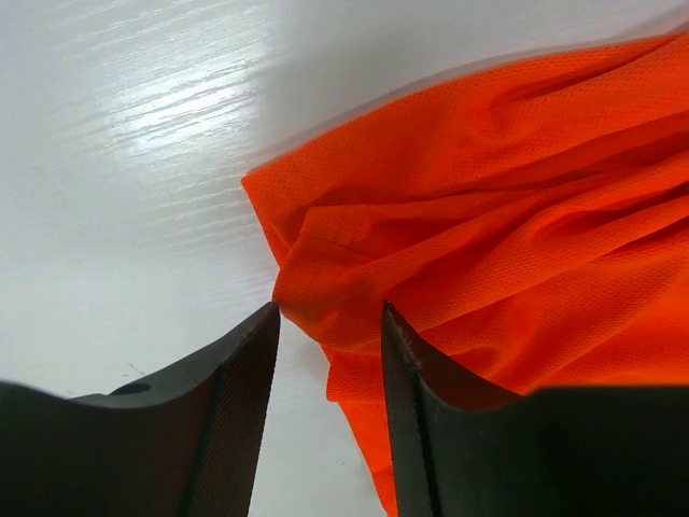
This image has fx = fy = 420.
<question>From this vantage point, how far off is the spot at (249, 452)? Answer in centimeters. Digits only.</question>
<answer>10.2</answer>
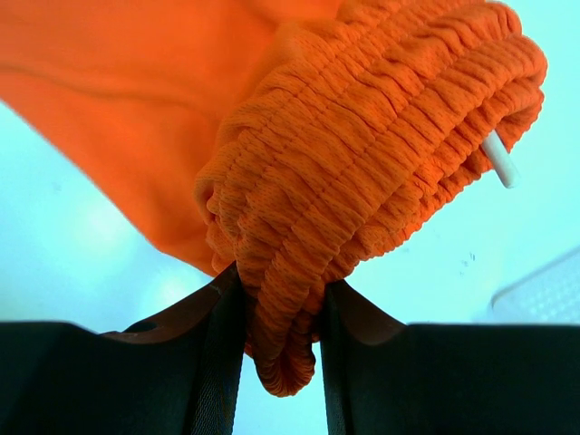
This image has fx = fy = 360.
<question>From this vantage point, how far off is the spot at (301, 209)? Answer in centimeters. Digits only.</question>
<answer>10.2</answer>
